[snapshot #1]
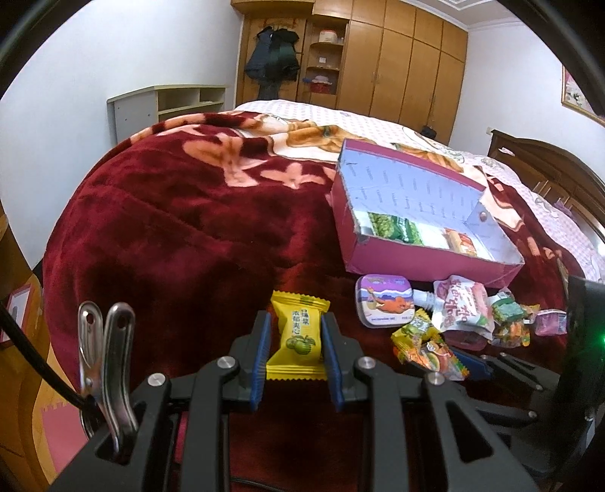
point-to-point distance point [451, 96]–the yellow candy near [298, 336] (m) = 3.496
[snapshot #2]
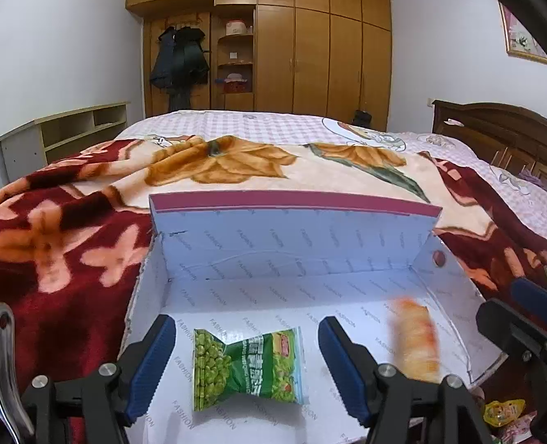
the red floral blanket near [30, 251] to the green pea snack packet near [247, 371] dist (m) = 0.273
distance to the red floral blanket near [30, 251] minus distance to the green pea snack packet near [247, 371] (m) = 0.052
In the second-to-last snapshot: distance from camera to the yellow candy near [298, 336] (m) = 0.106
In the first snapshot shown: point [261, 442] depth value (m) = 0.108
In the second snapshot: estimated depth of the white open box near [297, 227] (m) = 0.214
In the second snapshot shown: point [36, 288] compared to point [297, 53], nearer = point [36, 288]
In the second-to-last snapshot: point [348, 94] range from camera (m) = 2.218
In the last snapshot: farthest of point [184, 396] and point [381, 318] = point [381, 318]
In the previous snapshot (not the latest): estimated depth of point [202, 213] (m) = 0.222
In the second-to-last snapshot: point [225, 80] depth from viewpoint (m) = 2.281
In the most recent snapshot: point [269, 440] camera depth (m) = 0.110
